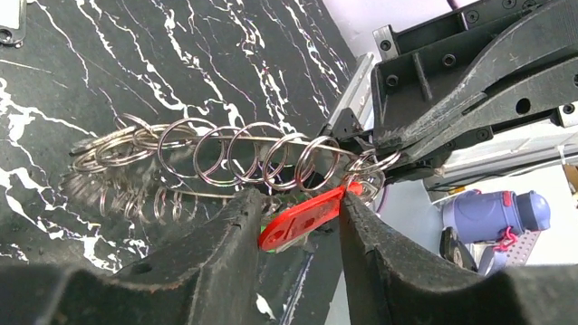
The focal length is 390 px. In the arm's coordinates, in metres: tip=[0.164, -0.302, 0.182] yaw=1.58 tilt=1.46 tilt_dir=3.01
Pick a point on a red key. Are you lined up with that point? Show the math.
Red key: at (310, 214)
Spot straight below the gripper: (79, 258)
Gap right in the picture ≈ 0.002 m
Gap up in the picture ≈ -0.008 m (as if seen from straight overhead; perspective puts the point's pixel above the landing spot)
Picture right, in the arm's axes = (cos(yaw), sin(yaw)) = (cos(1.58), sin(1.58)) = (-0.009, 1.000)
Picture up, in the arm's axes = (-sin(yaw), cos(yaw)) = (-1.000, -0.009)
Move = gap right * picture right + gap up * picture up = 0.002 * (-0.009, 1.000) + (-0.008) * (-1.000, -0.009) = (0.008, 0.002) m
Goal = tip + move = (0.164, -0.302) + (0.008, 0.002) = (0.172, -0.300) m
Length of the move = sqrt(0.008^2 + 0.002^2) = 0.008 m
Lined up (within 0.02 m)? 0.008 < 0.02, so yes
